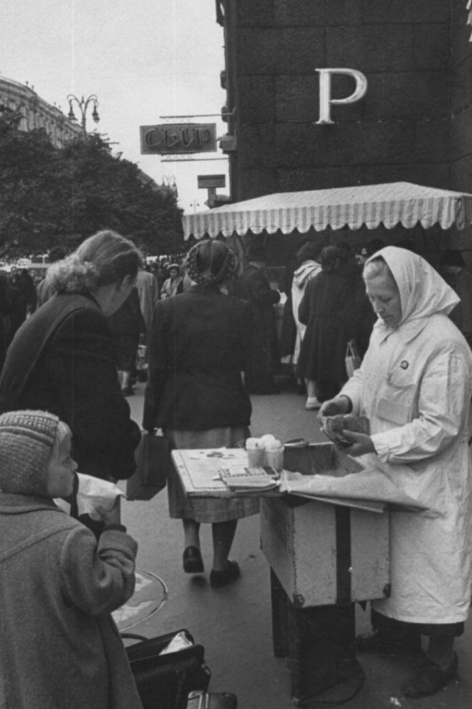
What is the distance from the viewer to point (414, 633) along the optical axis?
4.01 metres

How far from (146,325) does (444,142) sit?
5833 millimetres

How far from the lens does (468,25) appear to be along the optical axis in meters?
13.1

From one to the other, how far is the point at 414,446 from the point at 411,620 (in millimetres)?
690

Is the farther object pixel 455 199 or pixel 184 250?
pixel 184 250

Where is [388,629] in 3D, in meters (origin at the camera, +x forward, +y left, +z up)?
(4.03, -0.68, -1.22)

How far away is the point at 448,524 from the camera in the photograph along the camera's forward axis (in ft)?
11.4

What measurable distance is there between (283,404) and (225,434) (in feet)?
19.5

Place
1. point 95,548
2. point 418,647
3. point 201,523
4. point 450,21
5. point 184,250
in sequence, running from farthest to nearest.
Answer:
point 184,250 → point 450,21 → point 201,523 → point 418,647 → point 95,548

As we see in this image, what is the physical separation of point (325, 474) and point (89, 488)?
4.53 feet

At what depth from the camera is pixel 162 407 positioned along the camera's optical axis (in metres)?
4.99

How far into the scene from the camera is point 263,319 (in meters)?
11.8

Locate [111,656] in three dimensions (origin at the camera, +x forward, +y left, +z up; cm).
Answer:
(261, 36, -87)

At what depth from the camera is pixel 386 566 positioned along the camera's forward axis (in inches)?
138

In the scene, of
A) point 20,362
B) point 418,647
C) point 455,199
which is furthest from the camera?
point 455,199

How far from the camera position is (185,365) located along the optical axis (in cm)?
491

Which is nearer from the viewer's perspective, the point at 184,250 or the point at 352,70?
the point at 352,70

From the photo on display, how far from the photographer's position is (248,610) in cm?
463

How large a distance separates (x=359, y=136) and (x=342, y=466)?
36.4 ft

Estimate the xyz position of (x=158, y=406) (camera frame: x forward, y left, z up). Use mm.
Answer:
(5011, 430, -290)

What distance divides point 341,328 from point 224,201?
56.8 ft

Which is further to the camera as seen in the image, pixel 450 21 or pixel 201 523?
pixel 450 21

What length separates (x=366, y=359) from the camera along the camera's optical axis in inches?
153
